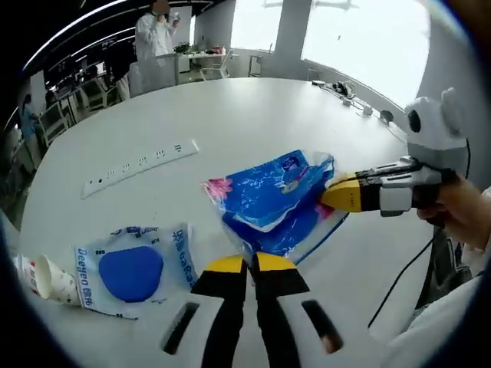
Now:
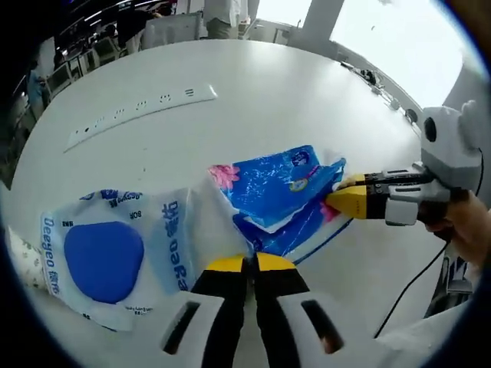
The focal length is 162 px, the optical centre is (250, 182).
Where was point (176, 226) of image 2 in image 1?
[183, 244]
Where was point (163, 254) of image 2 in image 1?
[176, 262]
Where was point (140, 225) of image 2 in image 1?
[159, 247]
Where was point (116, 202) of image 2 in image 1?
[140, 234]
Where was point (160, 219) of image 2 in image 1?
[172, 241]
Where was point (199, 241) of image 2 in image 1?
[198, 253]
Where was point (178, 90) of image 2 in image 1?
[169, 146]
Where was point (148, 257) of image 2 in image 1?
[166, 267]
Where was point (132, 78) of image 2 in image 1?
[128, 132]
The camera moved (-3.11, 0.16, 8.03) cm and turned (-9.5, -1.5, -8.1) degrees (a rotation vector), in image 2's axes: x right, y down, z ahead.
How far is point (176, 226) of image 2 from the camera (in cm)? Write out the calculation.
Match in image 1: (183, 244)
Lens distortion: too large to triangulate
Depth by eye ≈ 10.6 cm
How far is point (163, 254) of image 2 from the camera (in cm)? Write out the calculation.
Match in image 1: (176, 262)
Lens distortion: too large to triangulate
Depth by eye ≈ 10.2 cm
